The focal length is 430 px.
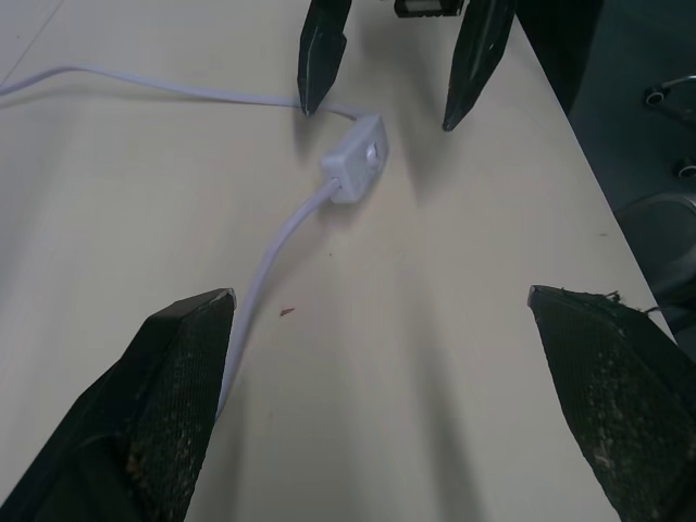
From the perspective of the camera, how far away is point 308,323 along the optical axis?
0.191 metres

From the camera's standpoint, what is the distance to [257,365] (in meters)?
0.182

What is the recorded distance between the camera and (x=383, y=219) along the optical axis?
0.717ft

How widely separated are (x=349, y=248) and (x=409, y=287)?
35 mm

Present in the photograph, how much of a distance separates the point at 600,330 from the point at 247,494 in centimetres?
13.7

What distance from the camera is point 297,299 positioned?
0.646 ft

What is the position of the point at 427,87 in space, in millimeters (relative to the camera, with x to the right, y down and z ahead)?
(50, -111, 269)

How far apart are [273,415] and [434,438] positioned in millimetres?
64

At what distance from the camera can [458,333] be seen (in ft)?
0.605

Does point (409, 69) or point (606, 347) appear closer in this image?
point (606, 347)

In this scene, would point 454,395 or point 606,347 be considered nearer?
point 606,347

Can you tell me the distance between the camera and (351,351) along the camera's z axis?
184 millimetres

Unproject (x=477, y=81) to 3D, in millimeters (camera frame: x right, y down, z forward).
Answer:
(53, -75, 174)

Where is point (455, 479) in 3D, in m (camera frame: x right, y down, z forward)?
(0.039, 0.079, 0.155)

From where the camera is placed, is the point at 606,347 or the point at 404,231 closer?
the point at 606,347

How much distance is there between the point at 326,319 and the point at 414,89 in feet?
0.536

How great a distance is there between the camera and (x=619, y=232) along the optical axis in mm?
212

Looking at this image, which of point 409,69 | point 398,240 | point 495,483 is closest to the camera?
point 495,483

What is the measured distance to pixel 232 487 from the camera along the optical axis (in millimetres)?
157

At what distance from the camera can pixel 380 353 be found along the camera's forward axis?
0.598 feet

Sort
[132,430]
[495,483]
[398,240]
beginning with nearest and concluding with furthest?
1. [132,430]
2. [495,483]
3. [398,240]

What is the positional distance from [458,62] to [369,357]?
129 millimetres
